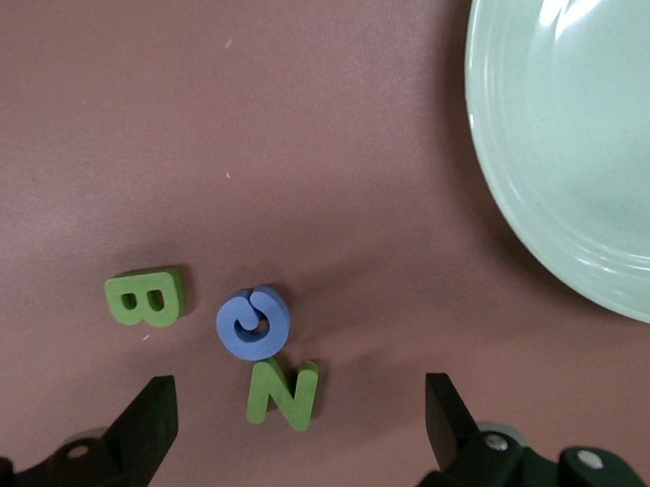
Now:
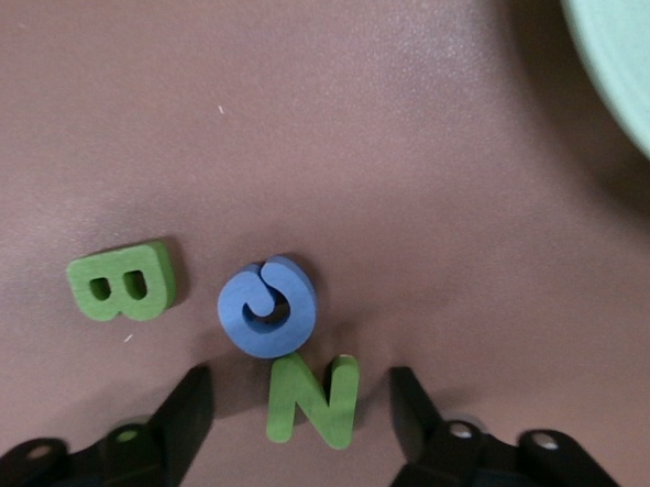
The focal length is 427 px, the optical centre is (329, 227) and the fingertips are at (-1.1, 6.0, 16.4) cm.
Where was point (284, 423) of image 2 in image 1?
[259, 409]
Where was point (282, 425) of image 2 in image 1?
[258, 410]
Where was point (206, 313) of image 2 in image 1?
[207, 323]
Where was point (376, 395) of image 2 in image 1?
[331, 393]
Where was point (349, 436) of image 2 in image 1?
[307, 422]
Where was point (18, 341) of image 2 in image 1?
[61, 334]
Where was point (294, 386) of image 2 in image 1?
[269, 382]
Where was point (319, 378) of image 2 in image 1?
[288, 377]
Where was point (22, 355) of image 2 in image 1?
[63, 345]
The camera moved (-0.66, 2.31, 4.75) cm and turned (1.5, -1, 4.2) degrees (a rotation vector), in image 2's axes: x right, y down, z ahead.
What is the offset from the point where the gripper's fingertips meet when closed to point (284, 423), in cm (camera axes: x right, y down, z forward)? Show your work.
Match in image 1: (259, 409)
Lens distortion: small
Without the rotation = (259, 409) rotated by (-1.5, 1, -4.2) degrees = (280, 426)
Parallax in x = 280 - 284 = -4 px, too small to triangulate
Depth by eye ~ 14.4 cm
Right of the camera = (x - centre x) * depth / focal length = (284 - 329) * 14.4 / 427 = -1.5 cm
Down from the camera = (y - centre y) * depth / focal length = (423 - 227) * 14.4 / 427 = 6.6 cm
Offset = (right, down, depth) - fingertips = (-1.5, 6.6, 14.4) - (-1.1, 6.0, 16.4) = (-0.4, 0.6, -2.0) cm
Would closing now pinch that exact spot? yes
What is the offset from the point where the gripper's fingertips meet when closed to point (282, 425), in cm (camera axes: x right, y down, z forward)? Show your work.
Match in image 1: (258, 410)
Lens distortion: small
Without the rotation = (258, 410) rotated by (-1.5, 1, -4.2) degrees = (279, 427)
Parallax in x = 279 - 282 = -3 px, too small to triangulate
Depth by eye ~ 14.4 cm
Right of the camera = (x - centre x) * depth / focal length = (282 - 329) * 14.4 / 427 = -1.6 cm
Down from the camera = (y - centre y) * depth / focal length = (425 - 227) * 14.4 / 427 = 6.7 cm
Offset = (right, down, depth) - fingertips = (-1.6, 6.7, 14.4) - (-1.1, 6.0, 16.4) = (-0.5, 0.7, -2.0) cm
Would closing now pinch that exact spot? yes
